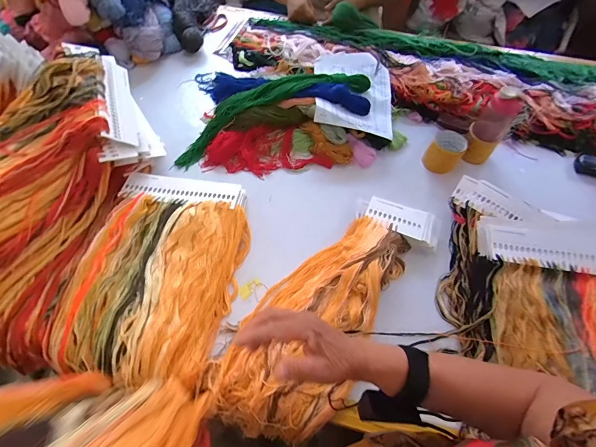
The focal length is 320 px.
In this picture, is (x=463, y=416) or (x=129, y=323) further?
(x=129, y=323)

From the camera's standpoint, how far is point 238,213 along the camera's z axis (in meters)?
0.719

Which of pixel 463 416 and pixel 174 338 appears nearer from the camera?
pixel 463 416

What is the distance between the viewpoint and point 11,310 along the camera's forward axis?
2.008ft

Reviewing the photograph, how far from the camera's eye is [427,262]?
2.303ft

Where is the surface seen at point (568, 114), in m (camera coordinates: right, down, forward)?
(0.792, -0.318, 0.929)

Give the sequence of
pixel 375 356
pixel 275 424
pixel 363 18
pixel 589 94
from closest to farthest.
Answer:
1. pixel 375 356
2. pixel 275 424
3. pixel 589 94
4. pixel 363 18

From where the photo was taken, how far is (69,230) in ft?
2.215

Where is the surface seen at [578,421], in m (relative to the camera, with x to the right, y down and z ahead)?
(0.224, 0.158, 0.254)

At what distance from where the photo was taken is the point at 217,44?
110.9 centimetres

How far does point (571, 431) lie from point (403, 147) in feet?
2.410

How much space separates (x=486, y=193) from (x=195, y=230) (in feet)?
2.168

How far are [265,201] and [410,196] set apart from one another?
0.378m

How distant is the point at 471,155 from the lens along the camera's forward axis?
0.848 m

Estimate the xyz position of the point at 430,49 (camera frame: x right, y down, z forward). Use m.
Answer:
(0.440, -0.581, 1.057)

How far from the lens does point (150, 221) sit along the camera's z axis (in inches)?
27.53

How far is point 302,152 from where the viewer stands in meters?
0.865

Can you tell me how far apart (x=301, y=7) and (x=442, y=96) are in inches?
23.18

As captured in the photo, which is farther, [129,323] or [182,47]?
[182,47]

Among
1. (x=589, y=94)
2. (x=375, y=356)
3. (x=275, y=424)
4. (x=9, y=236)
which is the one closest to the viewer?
(x=375, y=356)

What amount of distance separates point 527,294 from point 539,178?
0.433 meters

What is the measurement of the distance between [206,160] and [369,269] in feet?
1.667

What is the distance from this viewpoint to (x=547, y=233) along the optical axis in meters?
0.693
